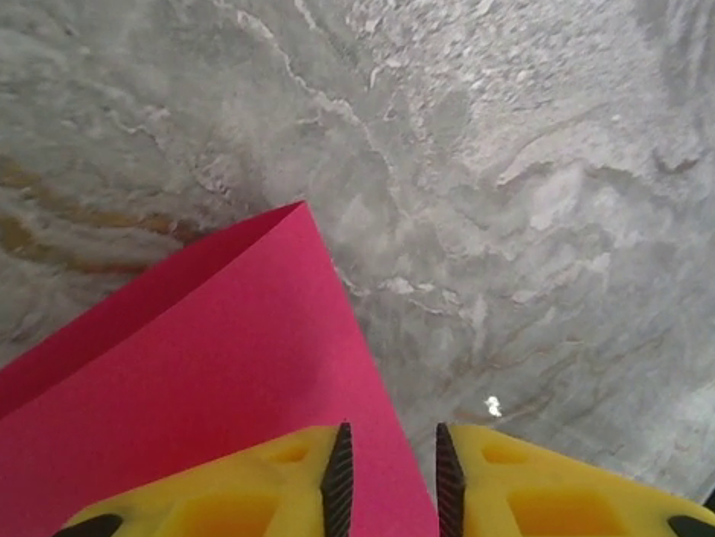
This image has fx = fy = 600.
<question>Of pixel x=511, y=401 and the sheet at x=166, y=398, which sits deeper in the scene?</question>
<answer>pixel x=511, y=401</answer>
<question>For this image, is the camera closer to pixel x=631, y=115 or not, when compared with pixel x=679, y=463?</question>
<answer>yes</answer>
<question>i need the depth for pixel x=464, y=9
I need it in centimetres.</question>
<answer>about 11.0cm</answer>
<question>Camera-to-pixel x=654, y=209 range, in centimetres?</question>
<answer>about 19.9cm</answer>
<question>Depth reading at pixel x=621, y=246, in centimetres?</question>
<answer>about 19.1cm</answer>
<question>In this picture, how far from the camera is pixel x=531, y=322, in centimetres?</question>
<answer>about 16.7cm</answer>
